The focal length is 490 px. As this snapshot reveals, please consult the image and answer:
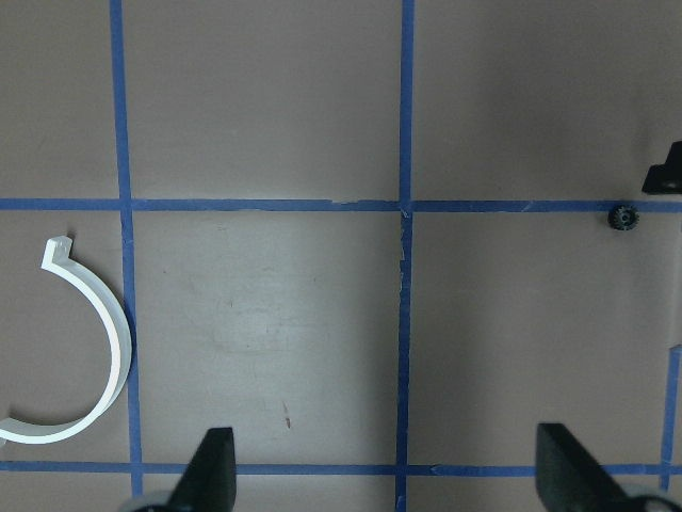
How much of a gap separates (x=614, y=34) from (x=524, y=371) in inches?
11.53

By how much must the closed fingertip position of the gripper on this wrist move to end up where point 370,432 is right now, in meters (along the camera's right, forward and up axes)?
(0.011, 0.285, -0.100)

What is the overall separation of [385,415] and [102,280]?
27.5cm

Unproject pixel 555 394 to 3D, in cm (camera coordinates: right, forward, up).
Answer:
(18.9, 44.1, -12.1)

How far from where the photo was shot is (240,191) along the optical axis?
0.420 m

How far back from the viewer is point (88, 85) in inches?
16.15

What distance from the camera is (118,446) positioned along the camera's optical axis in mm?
447

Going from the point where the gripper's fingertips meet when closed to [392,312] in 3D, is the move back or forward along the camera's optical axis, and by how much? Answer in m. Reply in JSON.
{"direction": "forward", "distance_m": 0.272}

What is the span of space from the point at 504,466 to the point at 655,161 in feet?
0.975

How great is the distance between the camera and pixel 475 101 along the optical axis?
16.18 inches

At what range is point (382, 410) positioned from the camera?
17.43 inches

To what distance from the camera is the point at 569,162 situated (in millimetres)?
417

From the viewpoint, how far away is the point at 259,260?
1.401ft

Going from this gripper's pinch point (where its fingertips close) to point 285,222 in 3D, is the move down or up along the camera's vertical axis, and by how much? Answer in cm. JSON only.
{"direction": "up", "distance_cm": 8.8}

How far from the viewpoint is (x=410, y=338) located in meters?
0.435

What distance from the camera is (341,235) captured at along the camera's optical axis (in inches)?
16.70

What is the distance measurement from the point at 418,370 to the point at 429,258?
100 millimetres

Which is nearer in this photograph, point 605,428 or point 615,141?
point 615,141

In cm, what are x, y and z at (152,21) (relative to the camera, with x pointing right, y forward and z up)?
(-15.6, 40.4, 19.3)

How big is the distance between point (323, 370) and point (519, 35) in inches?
12.88

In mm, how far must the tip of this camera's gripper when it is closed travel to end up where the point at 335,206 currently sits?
280

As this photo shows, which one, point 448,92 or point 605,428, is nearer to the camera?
point 448,92

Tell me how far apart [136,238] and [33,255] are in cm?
9.2

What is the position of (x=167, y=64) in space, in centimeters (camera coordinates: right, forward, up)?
(-14.5, 40.8, 16.0)
